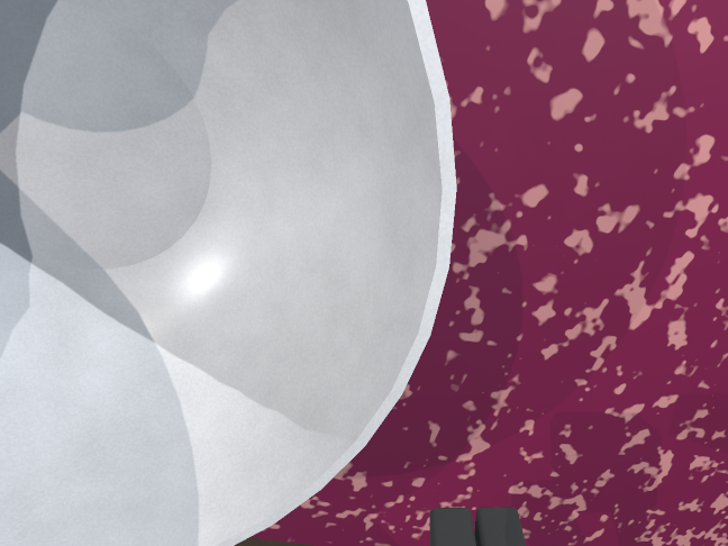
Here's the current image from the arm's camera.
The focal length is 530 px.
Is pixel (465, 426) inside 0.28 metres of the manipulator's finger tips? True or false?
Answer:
true
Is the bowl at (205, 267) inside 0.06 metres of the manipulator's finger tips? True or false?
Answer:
false
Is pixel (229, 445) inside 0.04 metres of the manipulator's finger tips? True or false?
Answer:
false
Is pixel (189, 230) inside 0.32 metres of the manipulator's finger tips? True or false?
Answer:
true
